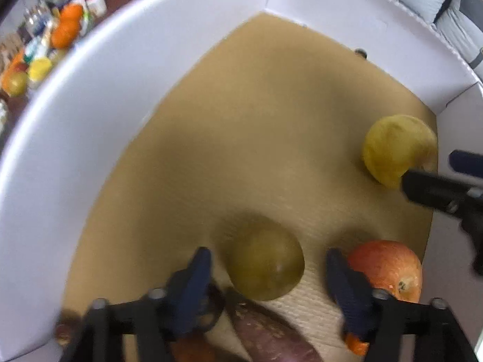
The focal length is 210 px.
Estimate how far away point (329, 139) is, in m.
0.177
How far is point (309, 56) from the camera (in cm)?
19.8
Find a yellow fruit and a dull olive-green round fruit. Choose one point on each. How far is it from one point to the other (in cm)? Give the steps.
Yellow fruit: at (398, 144), depth ~ 12.6 cm
Dull olive-green round fruit: at (265, 266), depth ~ 10.9 cm
Offset in the image plane ~ 11.8 cm
Depth offset = 12.6 - 10.9 = 1.7 cm
Straight-line distance = sqrt(offset in the image plane**2 + depth offset**2) = sqrt(11.8**2 + 1.7**2) = 11.9 cm
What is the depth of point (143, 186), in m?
0.141
